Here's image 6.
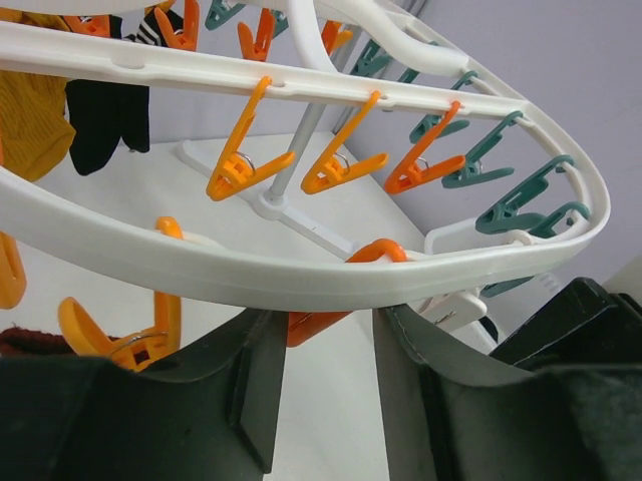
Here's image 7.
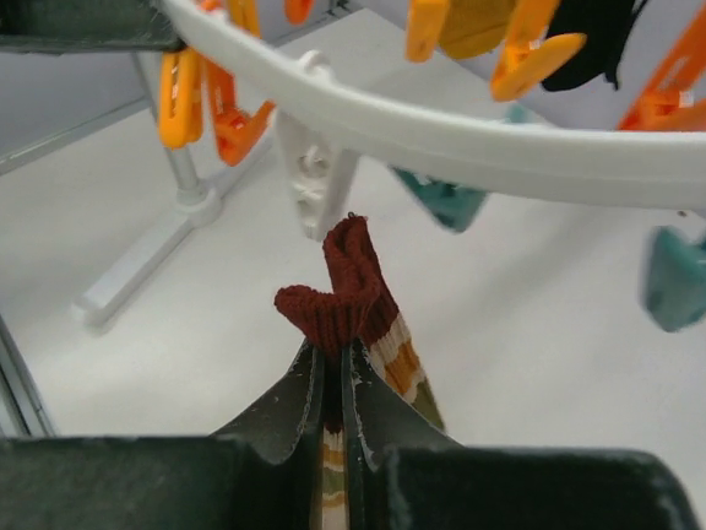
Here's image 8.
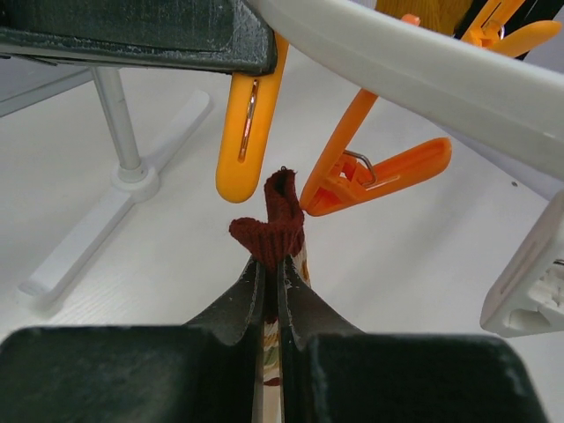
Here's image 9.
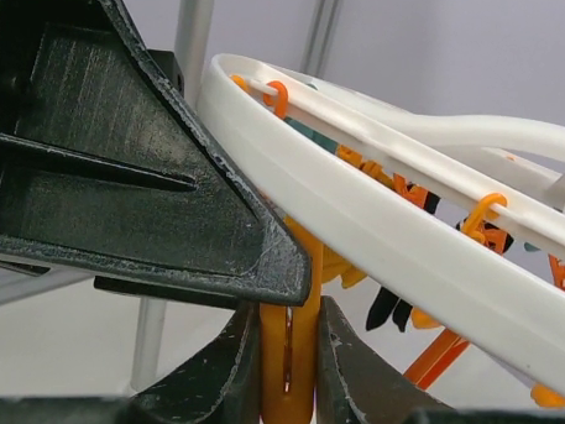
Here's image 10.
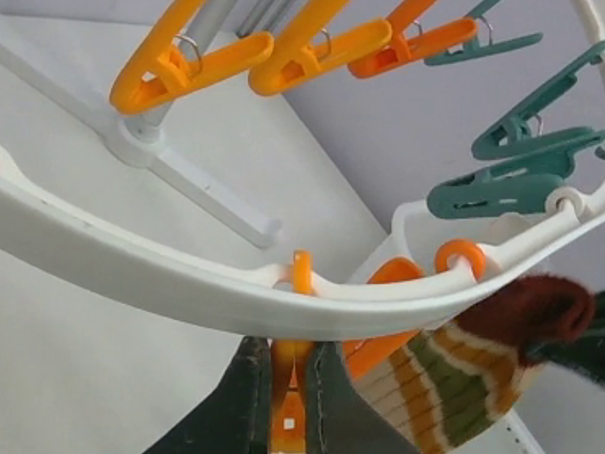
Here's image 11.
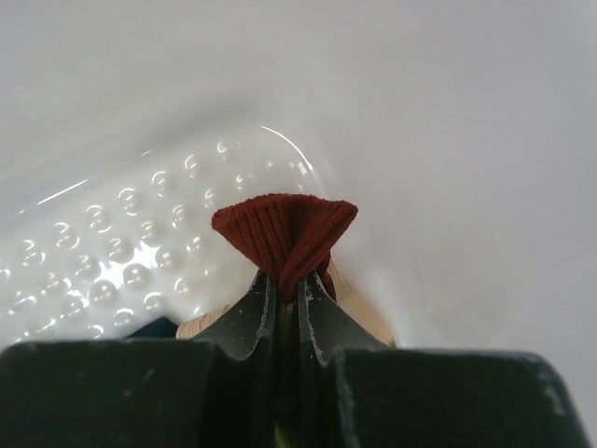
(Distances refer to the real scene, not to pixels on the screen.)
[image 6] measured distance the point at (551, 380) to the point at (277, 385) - 4 inches
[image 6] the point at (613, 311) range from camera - 8 inches
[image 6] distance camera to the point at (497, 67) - 28 inches
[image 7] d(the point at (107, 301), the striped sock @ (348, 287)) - 17 inches
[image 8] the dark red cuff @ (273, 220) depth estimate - 5 inches
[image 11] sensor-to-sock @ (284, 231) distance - 5 inches
